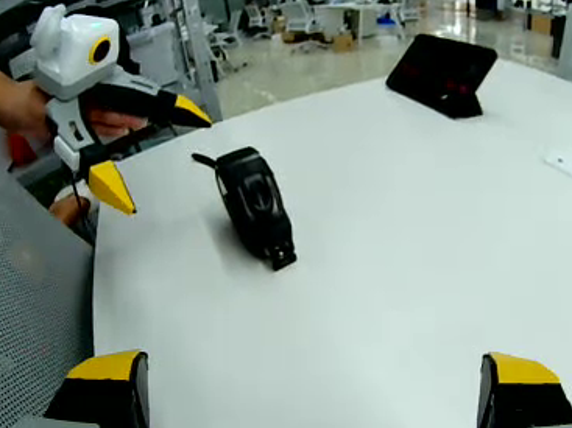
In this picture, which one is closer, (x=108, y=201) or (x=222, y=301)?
(x=108, y=201)

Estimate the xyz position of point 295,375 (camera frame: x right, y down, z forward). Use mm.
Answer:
(5, 113, 210)

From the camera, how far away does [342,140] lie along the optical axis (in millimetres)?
460

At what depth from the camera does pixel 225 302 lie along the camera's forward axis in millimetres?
272

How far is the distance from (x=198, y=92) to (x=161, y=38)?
11.35 inches

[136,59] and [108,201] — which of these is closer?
[108,201]

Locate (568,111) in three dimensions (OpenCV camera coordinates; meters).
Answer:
(0.549, -0.195, 0.447)

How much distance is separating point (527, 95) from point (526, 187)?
37.0 cm

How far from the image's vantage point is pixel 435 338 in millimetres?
209

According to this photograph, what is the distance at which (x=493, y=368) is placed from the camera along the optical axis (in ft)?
0.286

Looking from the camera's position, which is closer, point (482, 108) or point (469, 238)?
point (469, 238)

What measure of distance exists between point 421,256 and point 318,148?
0.233 m

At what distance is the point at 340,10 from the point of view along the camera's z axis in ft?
12.493

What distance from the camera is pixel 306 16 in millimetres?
4185

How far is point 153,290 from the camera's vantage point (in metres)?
0.296

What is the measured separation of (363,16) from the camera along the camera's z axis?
148.55 inches

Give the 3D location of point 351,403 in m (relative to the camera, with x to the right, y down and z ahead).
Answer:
(0.040, 0.124, 0.186)

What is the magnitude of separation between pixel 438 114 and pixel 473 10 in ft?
19.556

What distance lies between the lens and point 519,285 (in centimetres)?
22.1

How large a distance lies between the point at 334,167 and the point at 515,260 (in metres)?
0.241

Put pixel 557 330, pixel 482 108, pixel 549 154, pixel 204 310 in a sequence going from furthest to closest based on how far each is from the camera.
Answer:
pixel 482 108 > pixel 549 154 > pixel 204 310 > pixel 557 330

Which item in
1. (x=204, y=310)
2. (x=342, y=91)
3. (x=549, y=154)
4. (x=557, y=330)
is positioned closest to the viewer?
(x=557, y=330)

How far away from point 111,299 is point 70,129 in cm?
16.7
